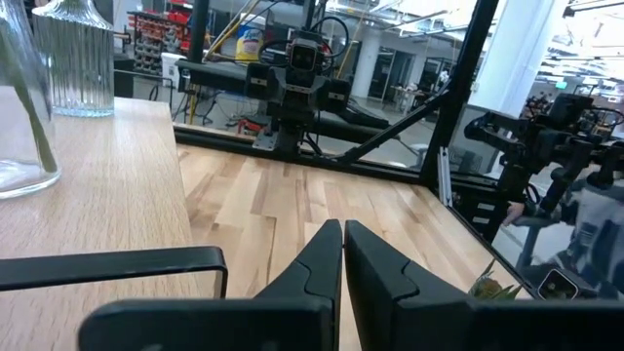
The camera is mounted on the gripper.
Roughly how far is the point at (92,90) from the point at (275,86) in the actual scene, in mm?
The distance is about 307mm.

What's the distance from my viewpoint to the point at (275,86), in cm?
The point at (275,86) sits about 56cm away.

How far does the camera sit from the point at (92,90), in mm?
Roughly 302mm.

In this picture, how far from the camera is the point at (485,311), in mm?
The camera is 35mm from the point at (485,311).

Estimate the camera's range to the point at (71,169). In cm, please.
About 19cm from the camera.

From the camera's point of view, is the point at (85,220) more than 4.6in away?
yep

